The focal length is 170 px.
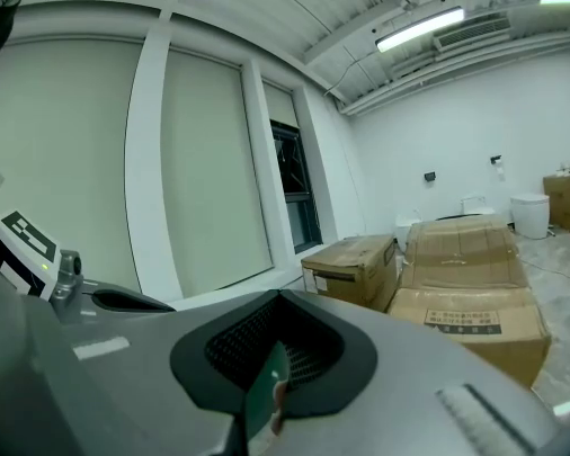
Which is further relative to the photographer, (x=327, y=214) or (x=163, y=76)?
(x=327, y=214)

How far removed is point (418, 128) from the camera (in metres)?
1.790

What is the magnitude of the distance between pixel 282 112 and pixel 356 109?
1.373 meters

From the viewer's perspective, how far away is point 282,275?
1.235m

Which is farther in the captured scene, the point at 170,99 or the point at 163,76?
the point at 170,99

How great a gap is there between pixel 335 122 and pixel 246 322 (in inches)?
100.96

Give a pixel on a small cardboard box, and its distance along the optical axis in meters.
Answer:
(355,264), 0.872 meters

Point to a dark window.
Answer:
[296,189]

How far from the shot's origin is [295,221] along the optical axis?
6.196 ft

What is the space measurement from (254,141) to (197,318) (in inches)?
56.99

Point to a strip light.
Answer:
(420, 29)

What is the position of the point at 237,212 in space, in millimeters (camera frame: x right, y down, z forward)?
(-351, -112, 1213)

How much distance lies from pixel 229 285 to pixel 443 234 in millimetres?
1272

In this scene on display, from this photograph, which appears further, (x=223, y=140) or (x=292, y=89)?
(x=292, y=89)

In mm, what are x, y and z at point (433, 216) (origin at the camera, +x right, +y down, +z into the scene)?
(2088, -98, 1948)

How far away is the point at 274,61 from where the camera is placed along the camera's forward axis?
1.317 metres

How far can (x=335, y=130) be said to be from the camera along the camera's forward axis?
1.986 meters

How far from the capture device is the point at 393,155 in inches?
83.68

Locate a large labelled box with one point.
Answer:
(477,324)

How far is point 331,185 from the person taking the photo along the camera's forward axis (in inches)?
69.59

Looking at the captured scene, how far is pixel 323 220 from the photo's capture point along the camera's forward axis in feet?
6.001
